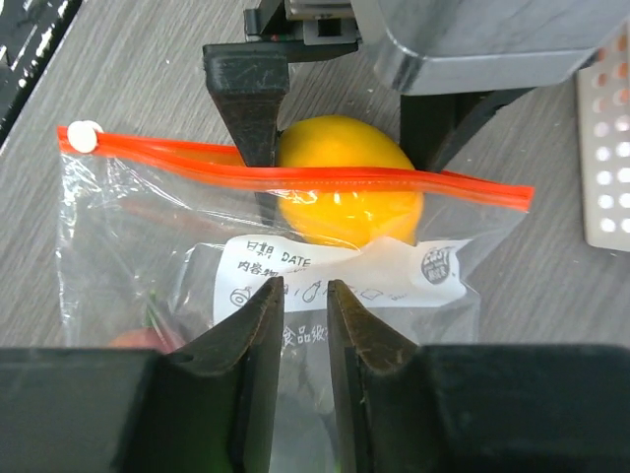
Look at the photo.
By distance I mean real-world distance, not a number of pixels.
- What is the direct line distance between the spot at pixel 375,191 and the spot at pixel 426,405?
- 5.5 in
- Say which is nearer to the lens: the spot at pixel 375,191 or the spot at pixel 410,151.
- the spot at pixel 375,191
- Next: the spot at pixel 94,74 or the spot at pixel 426,405, which is closer to the camera?
- the spot at pixel 426,405
- Give the depth of the spot at pixel 73,43 relative to the camera.
- 8.9 in
